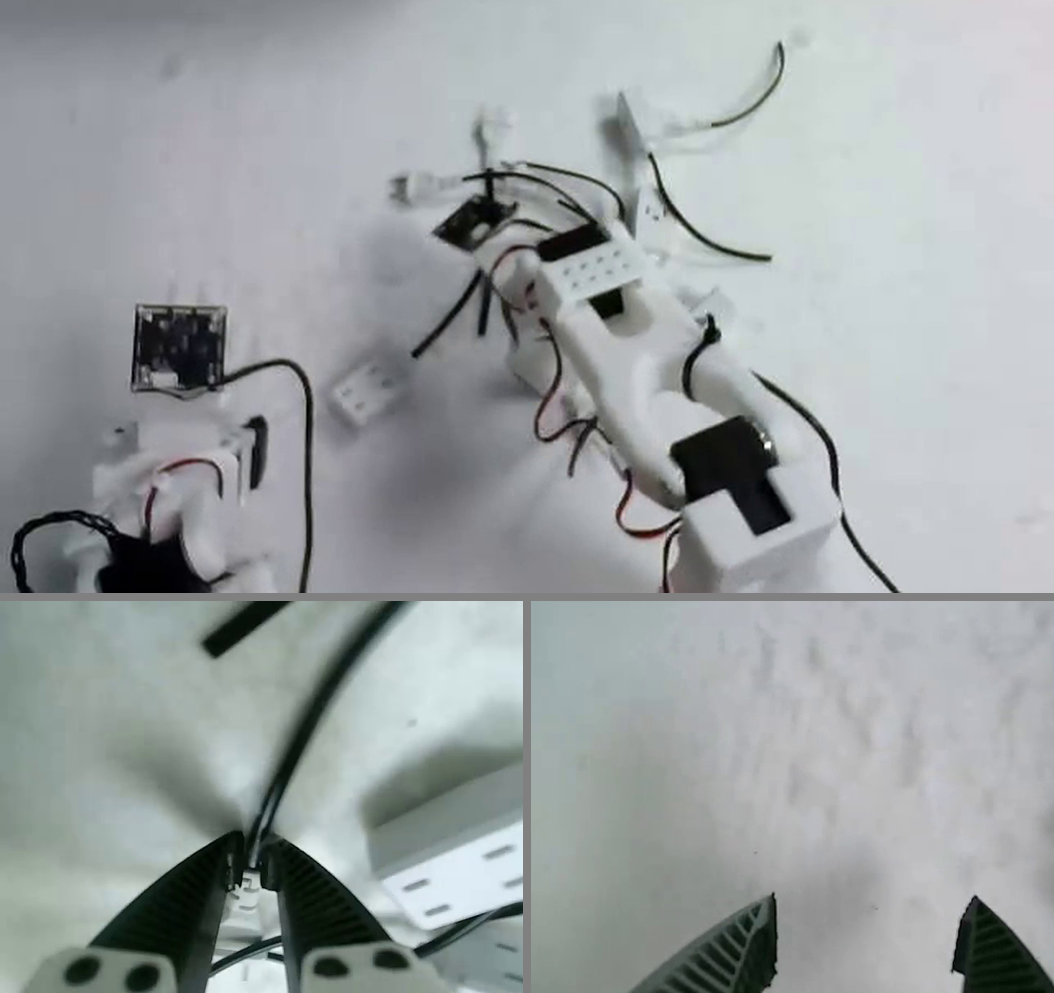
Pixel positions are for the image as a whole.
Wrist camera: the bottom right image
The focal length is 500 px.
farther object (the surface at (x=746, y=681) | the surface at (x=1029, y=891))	surface at (x=746, y=681)
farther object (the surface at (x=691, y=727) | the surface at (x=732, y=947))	surface at (x=691, y=727)
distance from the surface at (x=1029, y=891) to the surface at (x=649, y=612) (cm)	16.4
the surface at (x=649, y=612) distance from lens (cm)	19.5
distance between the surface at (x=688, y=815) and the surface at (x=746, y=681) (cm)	5.1
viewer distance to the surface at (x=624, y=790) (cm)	18.1
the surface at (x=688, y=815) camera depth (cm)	17.3
